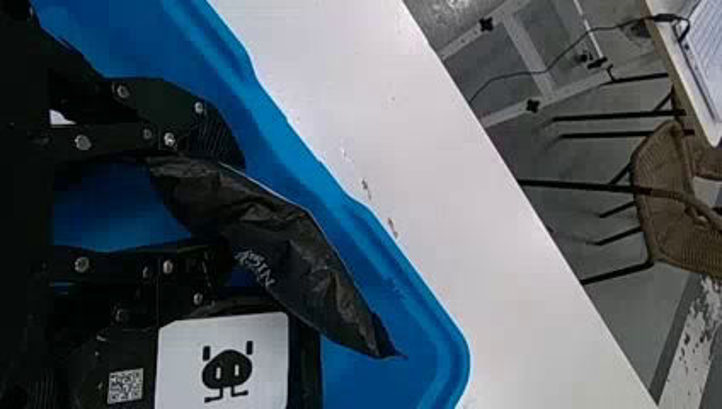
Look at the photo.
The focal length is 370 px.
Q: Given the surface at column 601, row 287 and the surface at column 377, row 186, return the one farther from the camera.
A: surface at column 601, row 287
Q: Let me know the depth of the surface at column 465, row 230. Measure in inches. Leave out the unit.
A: 12.7
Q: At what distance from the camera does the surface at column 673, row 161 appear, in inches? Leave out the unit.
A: 52.3
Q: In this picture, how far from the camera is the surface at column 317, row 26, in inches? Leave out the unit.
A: 10.6
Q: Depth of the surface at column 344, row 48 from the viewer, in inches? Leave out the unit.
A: 11.0
